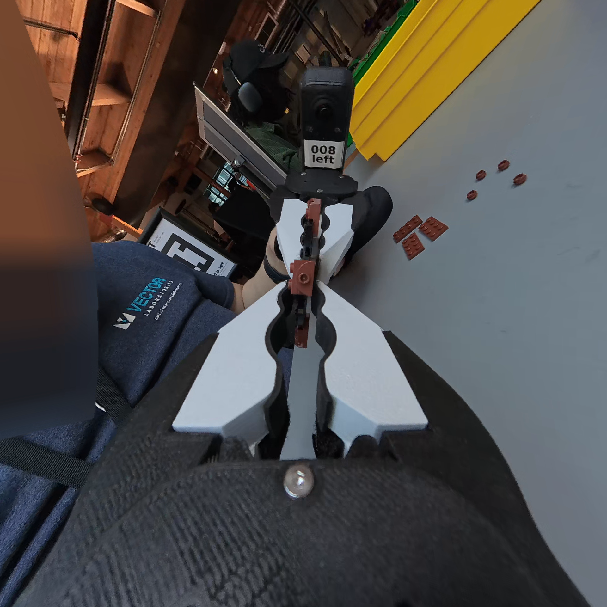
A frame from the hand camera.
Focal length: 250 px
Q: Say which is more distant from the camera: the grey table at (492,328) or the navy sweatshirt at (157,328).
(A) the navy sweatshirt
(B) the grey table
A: A
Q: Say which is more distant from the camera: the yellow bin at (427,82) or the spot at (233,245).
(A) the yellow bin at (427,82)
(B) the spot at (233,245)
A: B
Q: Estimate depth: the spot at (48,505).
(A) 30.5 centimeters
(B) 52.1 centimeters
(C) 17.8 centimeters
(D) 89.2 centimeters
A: C
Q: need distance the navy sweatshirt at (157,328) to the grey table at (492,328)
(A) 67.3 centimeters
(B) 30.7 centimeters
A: B
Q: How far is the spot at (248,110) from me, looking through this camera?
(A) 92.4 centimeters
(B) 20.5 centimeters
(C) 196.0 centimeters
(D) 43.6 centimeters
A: A
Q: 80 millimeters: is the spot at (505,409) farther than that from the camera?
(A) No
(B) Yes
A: B
